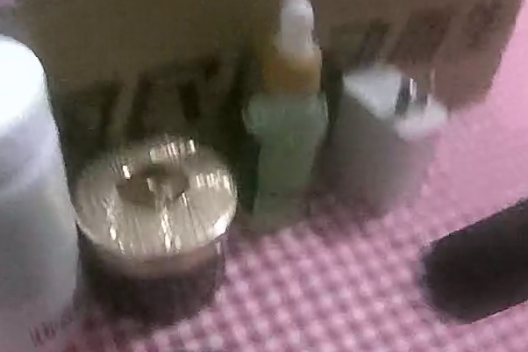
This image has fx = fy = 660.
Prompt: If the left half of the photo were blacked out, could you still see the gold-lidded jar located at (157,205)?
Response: no

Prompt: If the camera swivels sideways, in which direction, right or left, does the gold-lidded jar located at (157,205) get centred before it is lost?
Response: left

